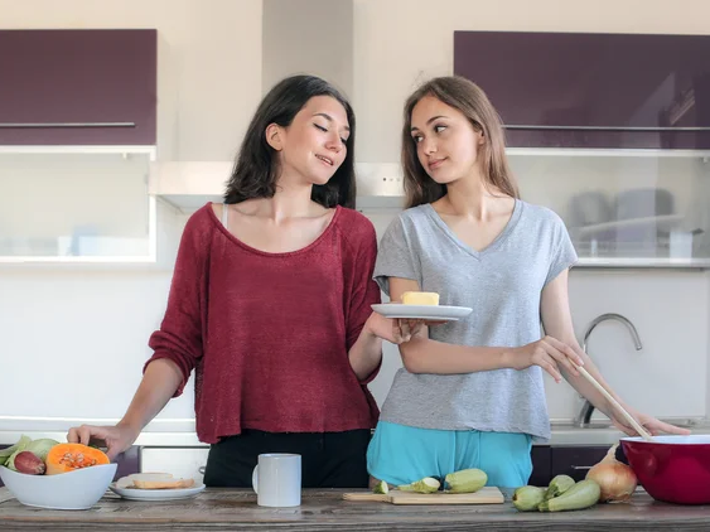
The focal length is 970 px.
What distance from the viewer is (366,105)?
3.89 m

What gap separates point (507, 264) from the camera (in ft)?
6.68

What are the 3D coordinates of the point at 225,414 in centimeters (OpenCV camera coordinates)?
(-28, 32, 208)

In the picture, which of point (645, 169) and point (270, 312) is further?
point (645, 169)

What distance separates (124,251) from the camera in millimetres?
3501

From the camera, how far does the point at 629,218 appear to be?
358 centimetres

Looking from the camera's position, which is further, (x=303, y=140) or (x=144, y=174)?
(x=144, y=174)

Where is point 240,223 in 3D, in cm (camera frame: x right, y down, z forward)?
(-26, -10, 224)

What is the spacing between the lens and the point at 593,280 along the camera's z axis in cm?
391

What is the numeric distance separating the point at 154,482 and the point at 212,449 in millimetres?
424

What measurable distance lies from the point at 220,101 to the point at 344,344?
2.00 meters

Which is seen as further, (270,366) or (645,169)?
(645,169)

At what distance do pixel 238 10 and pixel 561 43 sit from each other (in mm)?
1303

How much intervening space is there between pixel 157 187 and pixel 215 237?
1244 mm

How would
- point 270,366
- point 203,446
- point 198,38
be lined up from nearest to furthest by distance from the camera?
1. point 270,366
2. point 203,446
3. point 198,38

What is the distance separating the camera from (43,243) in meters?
3.54

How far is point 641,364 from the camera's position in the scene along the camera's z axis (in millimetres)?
3928

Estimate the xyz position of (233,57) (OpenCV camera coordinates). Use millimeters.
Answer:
(-488, -841, 3909)

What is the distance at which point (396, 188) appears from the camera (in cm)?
336

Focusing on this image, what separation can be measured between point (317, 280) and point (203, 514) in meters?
0.75

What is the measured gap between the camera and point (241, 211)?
7.44ft

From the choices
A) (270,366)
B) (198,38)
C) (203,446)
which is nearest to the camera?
(270,366)

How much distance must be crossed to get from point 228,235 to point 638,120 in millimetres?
1925
